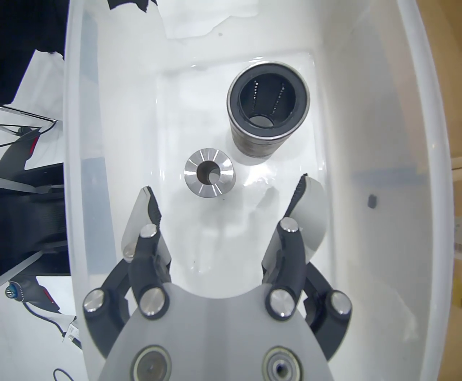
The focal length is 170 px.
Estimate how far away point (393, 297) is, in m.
0.095
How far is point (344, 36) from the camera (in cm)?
12.1
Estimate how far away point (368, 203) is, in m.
0.116
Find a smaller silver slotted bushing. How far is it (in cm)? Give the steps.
Pixel: (209, 171)
Edges: (200, 149), (217, 196)
Size in the image = √((217 - 200)² + (196 - 149)²) = 50 px
Physical size ≈ 3.7 cm
Depth = focal length × physical size / size in the image = 170 × 3.7 / 50 = 12.6 cm
